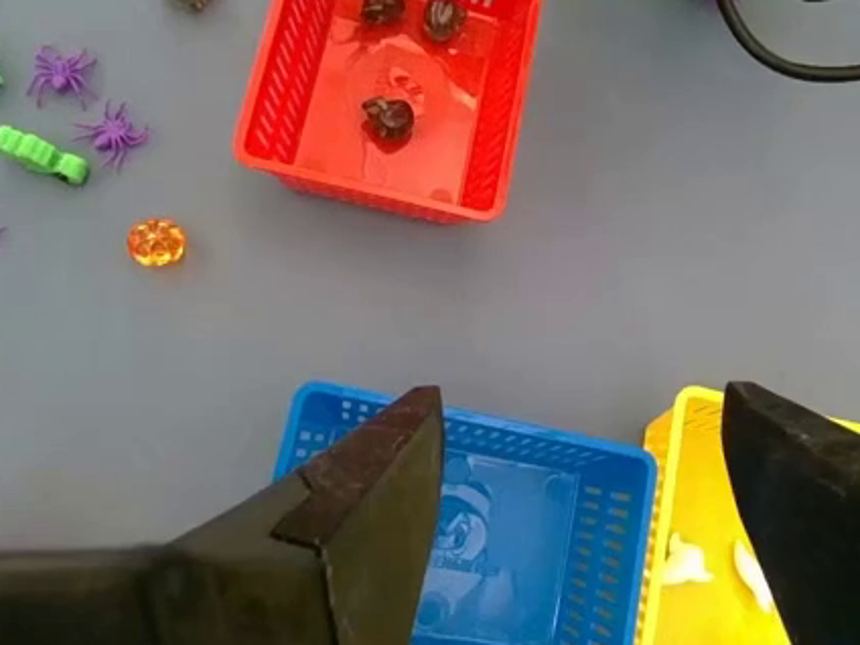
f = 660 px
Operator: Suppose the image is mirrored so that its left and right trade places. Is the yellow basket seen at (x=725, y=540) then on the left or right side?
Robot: left
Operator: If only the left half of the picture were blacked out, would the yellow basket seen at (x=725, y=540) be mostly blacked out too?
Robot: no
